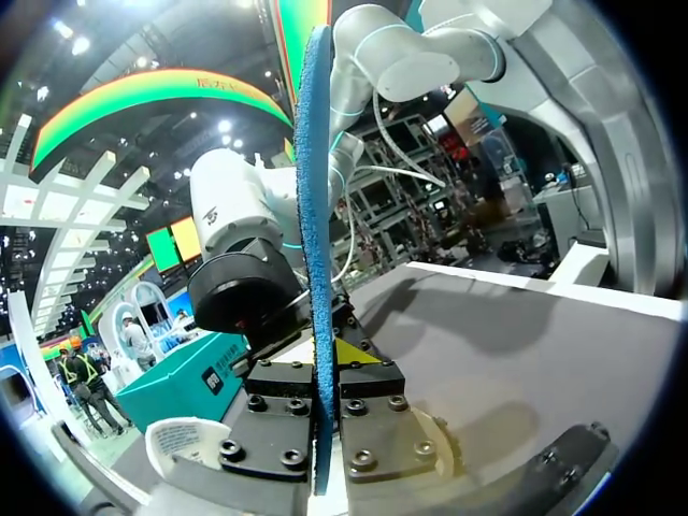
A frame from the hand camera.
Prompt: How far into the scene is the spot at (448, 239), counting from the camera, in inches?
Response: Around 111.9 in

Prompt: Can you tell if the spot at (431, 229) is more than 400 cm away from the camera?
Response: No

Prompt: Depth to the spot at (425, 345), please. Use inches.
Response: Around 12.7 in

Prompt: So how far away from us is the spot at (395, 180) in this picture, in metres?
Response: Around 2.280 m

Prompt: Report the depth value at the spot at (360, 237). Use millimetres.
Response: Around 2338 mm

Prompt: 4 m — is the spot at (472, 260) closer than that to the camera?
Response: Yes

